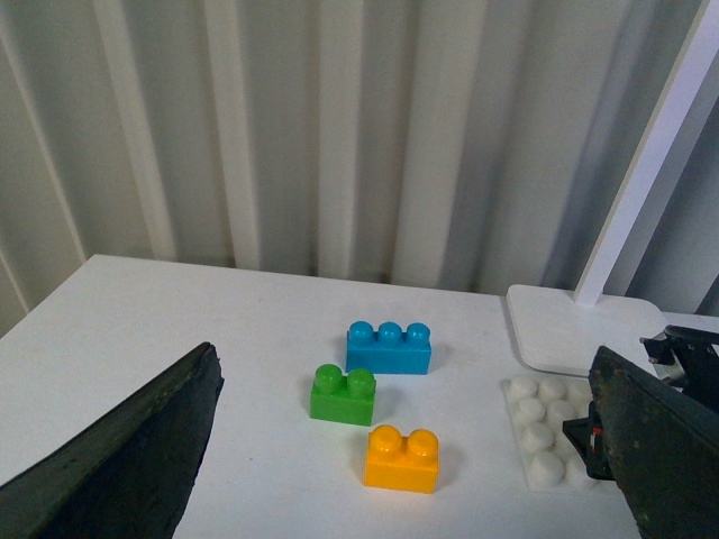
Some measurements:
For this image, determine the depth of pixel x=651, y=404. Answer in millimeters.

79 millimeters.

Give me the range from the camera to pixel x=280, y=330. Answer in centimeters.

57.7 centimeters.

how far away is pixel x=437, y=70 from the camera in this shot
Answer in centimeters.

55.2 centimeters.

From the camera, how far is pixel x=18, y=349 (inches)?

20.5 inches.

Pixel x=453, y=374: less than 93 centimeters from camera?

Yes.

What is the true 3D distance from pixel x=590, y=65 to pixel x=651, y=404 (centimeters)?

58.6 centimeters.

